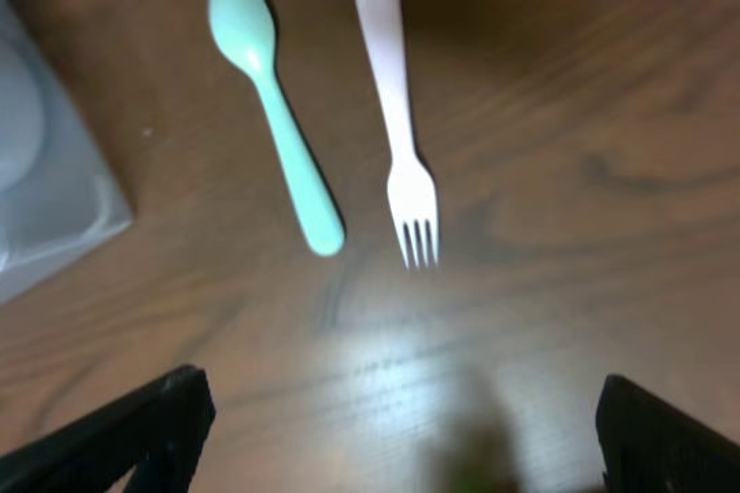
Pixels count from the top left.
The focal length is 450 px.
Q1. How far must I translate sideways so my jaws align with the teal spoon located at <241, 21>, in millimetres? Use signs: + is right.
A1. -82

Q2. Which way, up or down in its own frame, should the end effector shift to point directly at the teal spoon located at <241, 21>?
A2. up

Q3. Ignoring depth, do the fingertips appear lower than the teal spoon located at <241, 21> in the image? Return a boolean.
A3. true

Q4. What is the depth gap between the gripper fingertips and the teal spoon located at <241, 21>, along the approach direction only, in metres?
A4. 0.185

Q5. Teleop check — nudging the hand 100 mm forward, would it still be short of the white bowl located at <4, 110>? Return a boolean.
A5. true

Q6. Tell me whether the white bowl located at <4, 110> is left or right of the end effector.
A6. left

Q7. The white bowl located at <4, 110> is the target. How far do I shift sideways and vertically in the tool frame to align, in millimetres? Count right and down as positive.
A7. (-187, -42)

